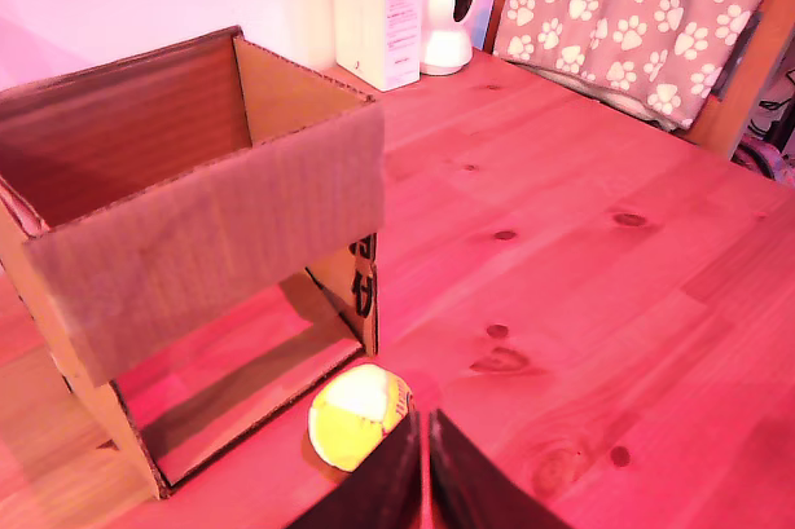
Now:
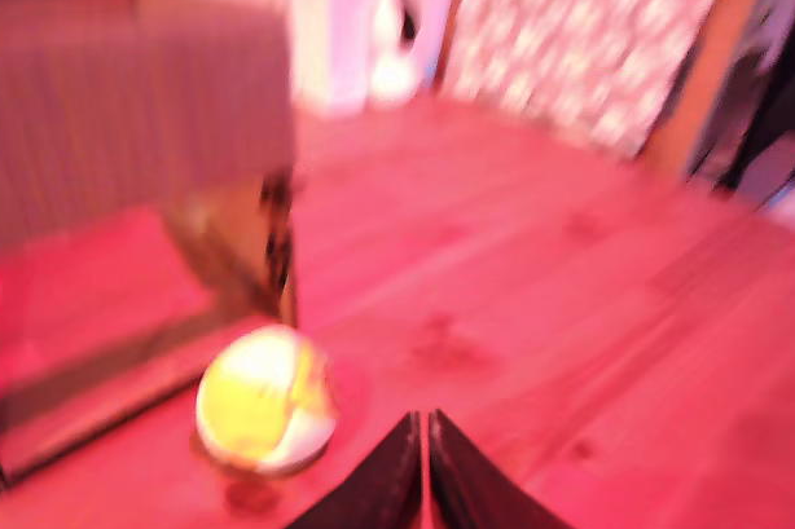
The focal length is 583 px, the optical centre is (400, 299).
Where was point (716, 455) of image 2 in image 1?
[734, 462]
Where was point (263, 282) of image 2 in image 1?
[349, 310]
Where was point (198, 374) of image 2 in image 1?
[301, 391]
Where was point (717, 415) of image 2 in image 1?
[739, 423]
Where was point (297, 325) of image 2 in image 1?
[376, 343]
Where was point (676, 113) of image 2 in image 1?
[731, 87]
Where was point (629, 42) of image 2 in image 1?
[687, 10]
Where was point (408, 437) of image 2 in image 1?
on the gripper
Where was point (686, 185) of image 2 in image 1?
[736, 165]
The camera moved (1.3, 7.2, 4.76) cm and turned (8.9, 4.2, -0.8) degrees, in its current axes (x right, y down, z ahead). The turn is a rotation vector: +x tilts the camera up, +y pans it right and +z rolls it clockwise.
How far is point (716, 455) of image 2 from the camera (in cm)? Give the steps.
In image 1: (734, 462)
Lens distortion: small
Corrected for the turn = (734, 462) rotated by (-8.9, -4.2, 0.8) degrees = (694, 561)
Shift in y = 561 − 455 = 106 px
Pixels from centre = 561 − 299 = 262 px
Depth = (focal length × move down − pixels from centre × move ahead) / shift = (583 × 7.2 − 262 × 4.76) / 106 = (4197.6 − 1247.12) / 106 = 2950.48 / 106 = 27.8 cm
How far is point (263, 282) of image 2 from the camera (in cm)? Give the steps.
In image 1: (349, 310)
Lens distortion: small
Corrected for the turn = (349, 310) rotated by (-8.9, -4.2, 0.8) degrees = (304, 401)
Shift in y = 401 − 282 = 119 px
Pixels from centre = 401 − 299 = 102 px
Depth = (focal length × move down − pixels from centre × move ahead) / shift = (583 × 7.2 − 102 × 4.76) / 119 = (4197.6 − 485.52) / 119 = 3712.08 / 119 = 31.2 cm
